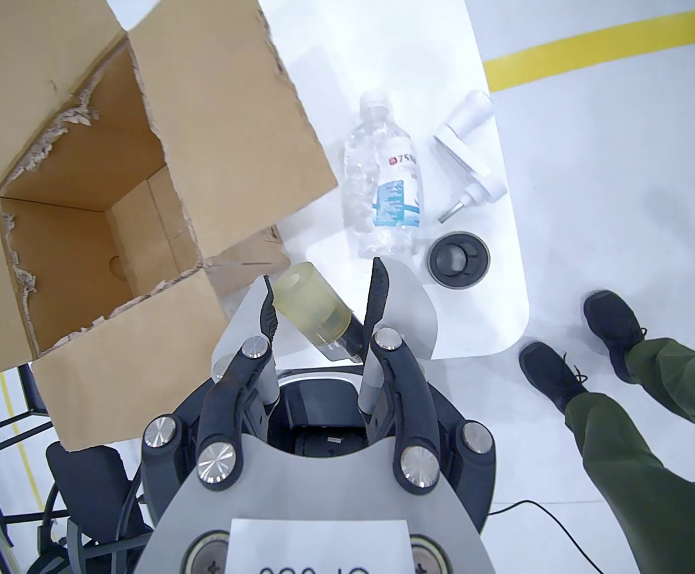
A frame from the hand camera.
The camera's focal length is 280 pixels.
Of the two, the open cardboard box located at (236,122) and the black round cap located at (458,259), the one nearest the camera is the open cardboard box.
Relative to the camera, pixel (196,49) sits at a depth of 19.3 cm.
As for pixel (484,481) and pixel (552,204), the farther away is pixel (552,204).
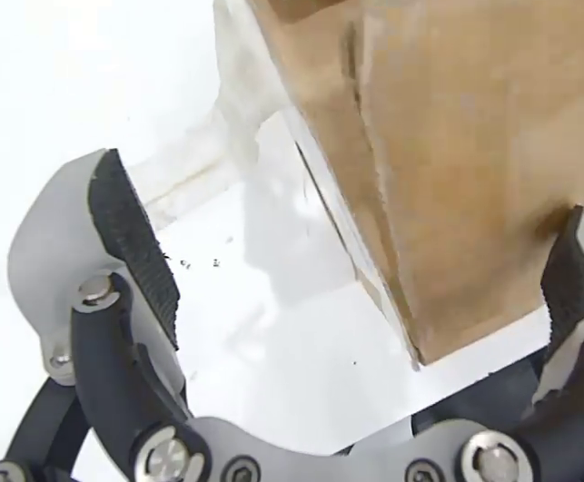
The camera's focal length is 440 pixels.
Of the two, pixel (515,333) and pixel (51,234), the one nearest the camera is pixel (51,234).
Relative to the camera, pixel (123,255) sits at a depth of 9.3 cm.
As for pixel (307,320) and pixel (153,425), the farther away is pixel (307,320).
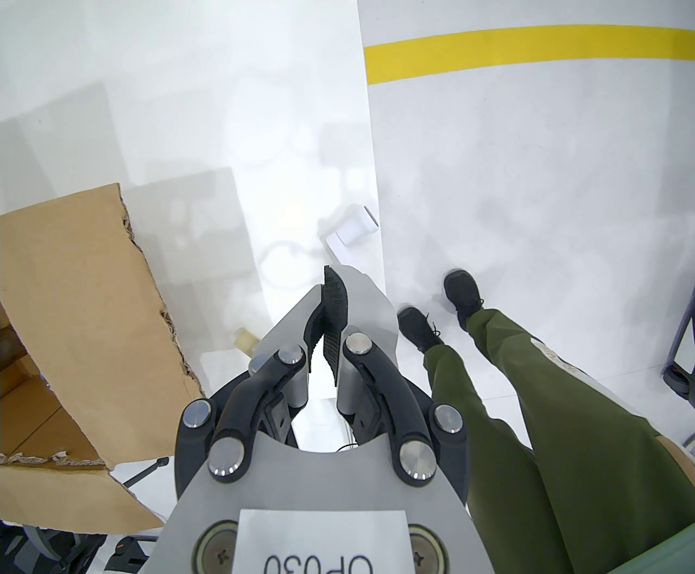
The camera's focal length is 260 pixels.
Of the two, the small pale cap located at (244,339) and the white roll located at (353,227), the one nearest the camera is the white roll.
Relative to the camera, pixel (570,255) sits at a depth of 95.3 cm.
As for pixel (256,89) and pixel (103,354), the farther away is pixel (256,89).
